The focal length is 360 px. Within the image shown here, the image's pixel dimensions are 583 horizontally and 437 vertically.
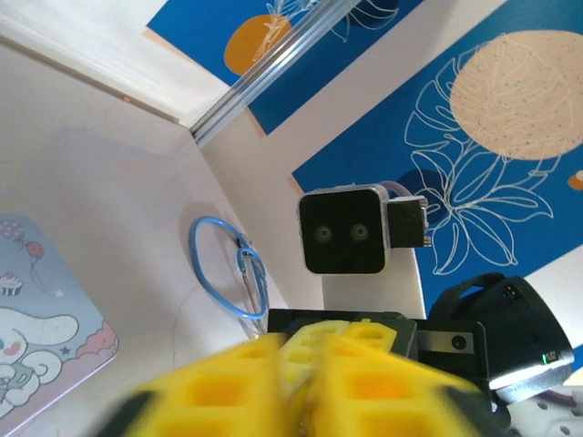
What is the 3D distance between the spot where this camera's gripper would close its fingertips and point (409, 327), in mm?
63

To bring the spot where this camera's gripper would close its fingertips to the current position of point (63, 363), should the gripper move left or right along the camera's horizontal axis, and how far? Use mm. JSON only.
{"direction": "left", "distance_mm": 145}

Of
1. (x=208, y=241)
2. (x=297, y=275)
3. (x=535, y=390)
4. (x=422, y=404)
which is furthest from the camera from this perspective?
(x=297, y=275)

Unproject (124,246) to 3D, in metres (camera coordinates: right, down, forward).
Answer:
(-0.204, 0.034, 0.434)

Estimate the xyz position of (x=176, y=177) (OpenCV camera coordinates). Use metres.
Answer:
(-0.207, -0.072, 0.639)

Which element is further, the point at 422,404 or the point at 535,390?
the point at 535,390

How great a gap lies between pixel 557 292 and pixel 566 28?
450 millimetres

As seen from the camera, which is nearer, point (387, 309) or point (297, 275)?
point (387, 309)

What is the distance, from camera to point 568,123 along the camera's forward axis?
0.60 meters

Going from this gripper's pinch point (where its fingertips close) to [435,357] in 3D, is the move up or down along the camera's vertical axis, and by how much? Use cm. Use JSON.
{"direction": "down", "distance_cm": 2.7}

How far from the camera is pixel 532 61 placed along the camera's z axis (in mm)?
626

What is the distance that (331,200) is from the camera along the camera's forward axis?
0.17 meters

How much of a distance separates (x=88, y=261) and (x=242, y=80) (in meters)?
0.59

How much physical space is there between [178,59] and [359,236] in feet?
2.18

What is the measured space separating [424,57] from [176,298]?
63.4 cm

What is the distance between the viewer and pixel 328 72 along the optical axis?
2.563 ft

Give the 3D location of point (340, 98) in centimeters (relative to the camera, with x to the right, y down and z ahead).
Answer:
(10.3, -25.5, 76.5)

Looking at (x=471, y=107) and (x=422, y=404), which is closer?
(x=422, y=404)

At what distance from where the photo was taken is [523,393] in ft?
0.68

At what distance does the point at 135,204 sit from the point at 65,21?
0.30m

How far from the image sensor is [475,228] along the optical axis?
63.7 centimetres

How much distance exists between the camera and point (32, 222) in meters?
0.26

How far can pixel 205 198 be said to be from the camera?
26.76 inches

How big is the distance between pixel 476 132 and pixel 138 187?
1.935 feet

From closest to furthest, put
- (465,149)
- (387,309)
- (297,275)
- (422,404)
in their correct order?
(422,404) < (387,309) < (465,149) < (297,275)

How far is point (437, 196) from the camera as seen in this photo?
66.7 centimetres

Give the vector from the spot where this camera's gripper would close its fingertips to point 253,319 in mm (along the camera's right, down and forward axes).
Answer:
(-60, 119, 451)
